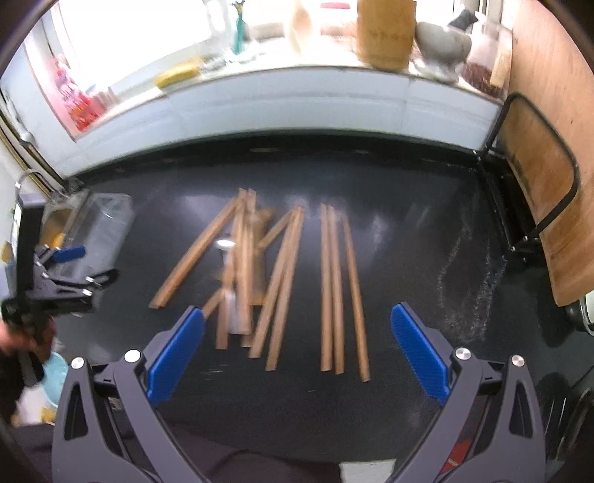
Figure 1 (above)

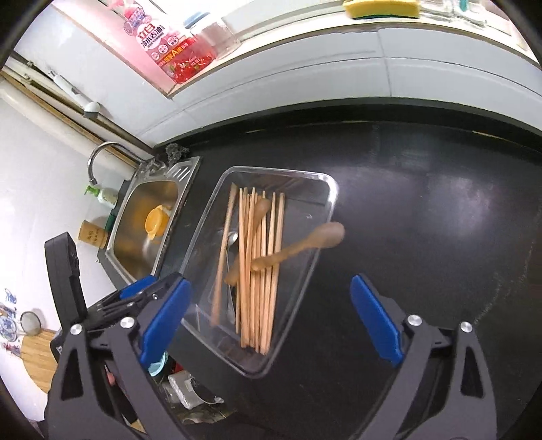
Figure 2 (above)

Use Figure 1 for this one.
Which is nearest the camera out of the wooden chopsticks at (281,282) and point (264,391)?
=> point (264,391)
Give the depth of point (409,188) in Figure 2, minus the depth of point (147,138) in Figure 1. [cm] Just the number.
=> -19.4
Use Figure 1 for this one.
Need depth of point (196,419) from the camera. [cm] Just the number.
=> 22.1
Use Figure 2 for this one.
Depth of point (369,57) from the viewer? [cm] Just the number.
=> 19.6
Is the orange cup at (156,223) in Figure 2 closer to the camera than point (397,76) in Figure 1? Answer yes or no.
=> No.
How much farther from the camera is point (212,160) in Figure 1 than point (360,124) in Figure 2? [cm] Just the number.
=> 14.0
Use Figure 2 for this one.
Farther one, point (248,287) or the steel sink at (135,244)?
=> steel sink at (135,244)
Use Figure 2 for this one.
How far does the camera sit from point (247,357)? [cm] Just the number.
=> 23.4
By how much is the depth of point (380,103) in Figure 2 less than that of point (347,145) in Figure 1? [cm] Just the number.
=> 14.9
